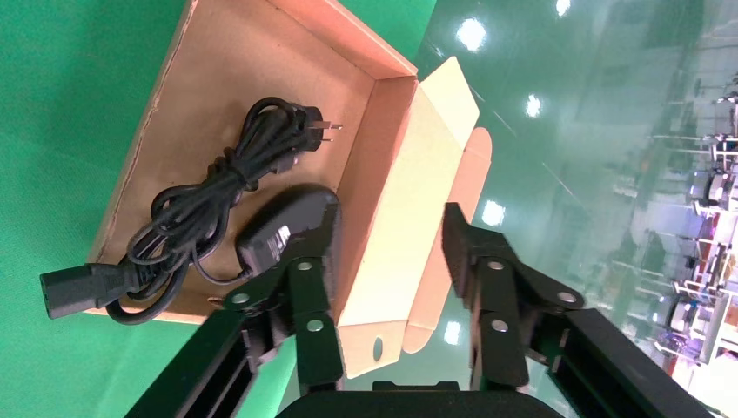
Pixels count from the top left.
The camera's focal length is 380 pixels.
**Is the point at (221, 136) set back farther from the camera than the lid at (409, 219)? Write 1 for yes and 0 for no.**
0

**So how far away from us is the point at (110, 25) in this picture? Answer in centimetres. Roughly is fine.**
22cm

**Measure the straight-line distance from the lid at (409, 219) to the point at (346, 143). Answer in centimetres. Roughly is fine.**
12cm

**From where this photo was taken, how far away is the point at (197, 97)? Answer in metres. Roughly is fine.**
0.26m

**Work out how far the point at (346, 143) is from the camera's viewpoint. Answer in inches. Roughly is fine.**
14in

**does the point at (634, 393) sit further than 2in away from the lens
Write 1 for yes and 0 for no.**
1

